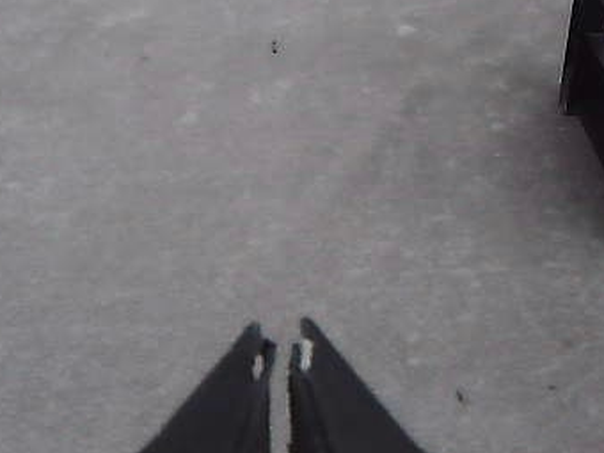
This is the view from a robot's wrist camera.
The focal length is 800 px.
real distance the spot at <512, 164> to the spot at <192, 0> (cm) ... 27
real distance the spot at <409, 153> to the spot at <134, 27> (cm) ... 22
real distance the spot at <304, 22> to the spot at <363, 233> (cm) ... 21
